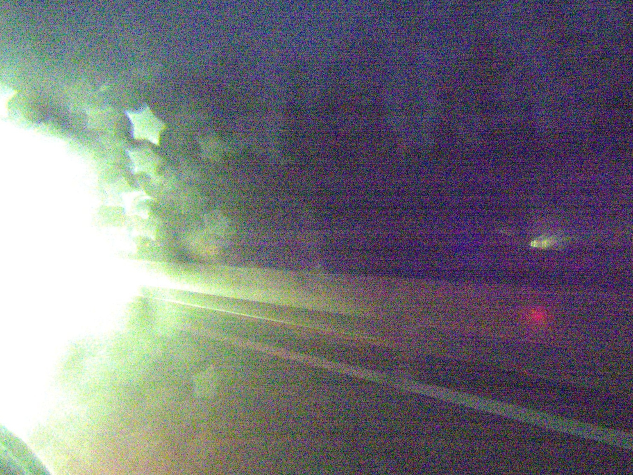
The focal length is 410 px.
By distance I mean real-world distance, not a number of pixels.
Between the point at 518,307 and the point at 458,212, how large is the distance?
32407 millimetres

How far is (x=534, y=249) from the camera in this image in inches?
239

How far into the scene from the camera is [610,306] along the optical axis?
393 cm

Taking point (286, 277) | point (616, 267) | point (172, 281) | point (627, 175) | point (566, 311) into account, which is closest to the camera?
point (566, 311)

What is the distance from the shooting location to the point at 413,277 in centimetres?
561

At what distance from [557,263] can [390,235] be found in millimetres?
2845

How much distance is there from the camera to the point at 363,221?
8160mm

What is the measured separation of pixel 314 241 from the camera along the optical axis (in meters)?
8.85

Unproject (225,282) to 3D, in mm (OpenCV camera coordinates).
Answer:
(-1841, 880, 8334)

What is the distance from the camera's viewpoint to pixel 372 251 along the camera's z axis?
736 cm

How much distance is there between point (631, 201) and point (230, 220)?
51.5m

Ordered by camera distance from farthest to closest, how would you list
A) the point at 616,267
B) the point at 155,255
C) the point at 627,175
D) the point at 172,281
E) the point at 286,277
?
the point at 627,175 > the point at 155,255 > the point at 172,281 > the point at 286,277 > the point at 616,267

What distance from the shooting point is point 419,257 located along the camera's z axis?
6.60m

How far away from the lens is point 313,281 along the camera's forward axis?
6.72m

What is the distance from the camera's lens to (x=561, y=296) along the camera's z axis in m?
4.22

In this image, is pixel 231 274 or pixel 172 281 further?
pixel 172 281

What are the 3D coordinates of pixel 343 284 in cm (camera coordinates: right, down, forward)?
(42, 69, 624)

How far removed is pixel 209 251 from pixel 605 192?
3015cm

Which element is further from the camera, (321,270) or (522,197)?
(522,197)

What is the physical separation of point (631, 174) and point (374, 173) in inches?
895

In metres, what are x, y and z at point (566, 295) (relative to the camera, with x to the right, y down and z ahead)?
(2.64, 0.59, 4.21)

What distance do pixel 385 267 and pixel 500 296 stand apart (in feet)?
6.97

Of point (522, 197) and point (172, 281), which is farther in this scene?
point (522, 197)
